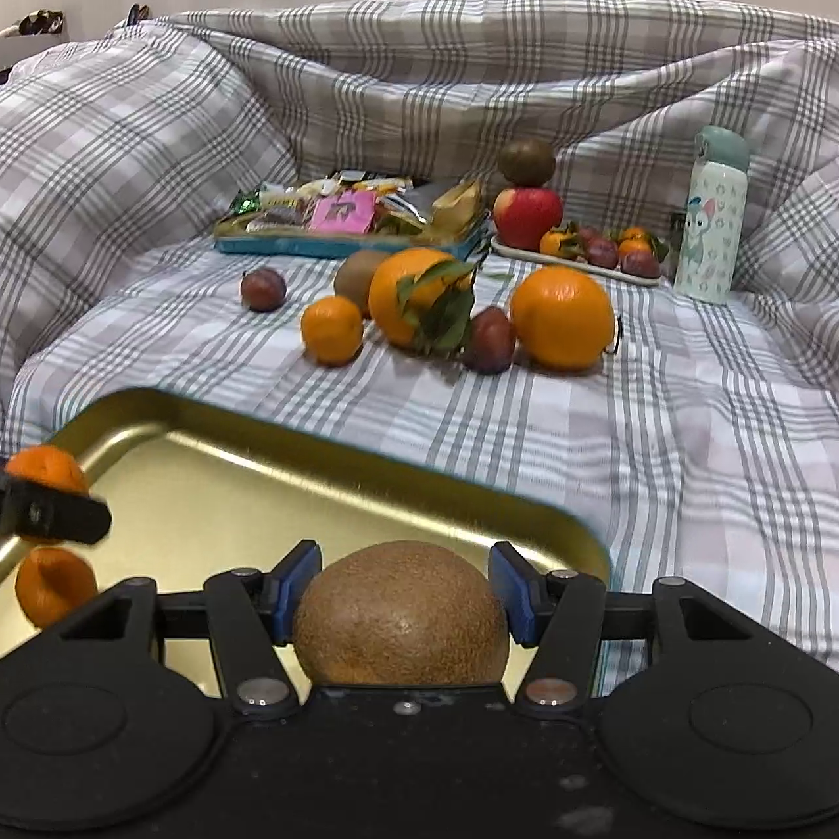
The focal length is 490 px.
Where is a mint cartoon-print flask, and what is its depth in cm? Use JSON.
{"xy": [711, 229], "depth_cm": 40.2}
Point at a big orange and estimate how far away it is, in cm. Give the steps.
Location: (561, 313)
Opposite edges: (524, 280), (600, 355)
Span in the image = sqrt((600 - 524)**2 + (355 - 280)**2) = 107 px
Actual span ~ 7.0 cm
Depth = focal length * actual span / span in the image = 490 * 7.0 / 107 = 32.1 cm
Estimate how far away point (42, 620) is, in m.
0.161
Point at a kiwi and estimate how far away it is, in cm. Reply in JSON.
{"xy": [404, 613], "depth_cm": 9.2}
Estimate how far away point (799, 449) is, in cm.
25.7
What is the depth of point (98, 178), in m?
0.396
